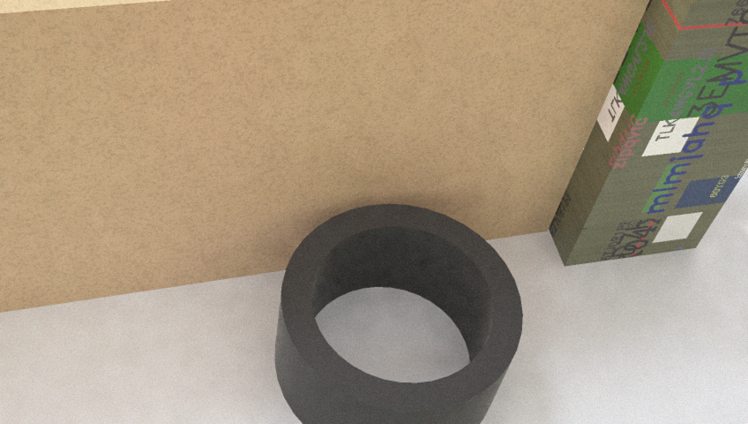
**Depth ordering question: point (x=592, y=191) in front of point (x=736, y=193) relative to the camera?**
Yes

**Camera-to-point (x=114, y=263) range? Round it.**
44 cm

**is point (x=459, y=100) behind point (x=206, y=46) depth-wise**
Yes

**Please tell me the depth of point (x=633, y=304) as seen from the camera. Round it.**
50 cm

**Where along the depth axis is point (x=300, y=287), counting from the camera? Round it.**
42 cm

